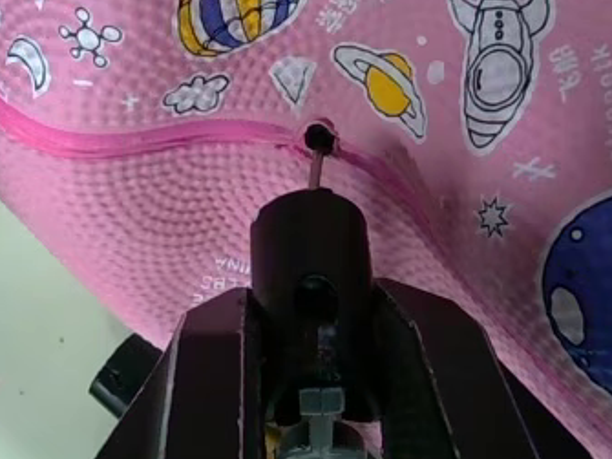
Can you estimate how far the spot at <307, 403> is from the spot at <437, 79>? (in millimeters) The distance is about 48 millimeters.
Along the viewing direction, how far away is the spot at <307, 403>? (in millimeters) It's 91 millimeters away.
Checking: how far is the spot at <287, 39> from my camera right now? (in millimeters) I'd estimate 109 millimeters.
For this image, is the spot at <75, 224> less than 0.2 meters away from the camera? Yes
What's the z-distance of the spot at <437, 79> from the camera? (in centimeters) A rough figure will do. I'd say 10 centimeters.
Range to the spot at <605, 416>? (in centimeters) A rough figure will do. The camera is 10 centimeters from the spot at <605, 416>.
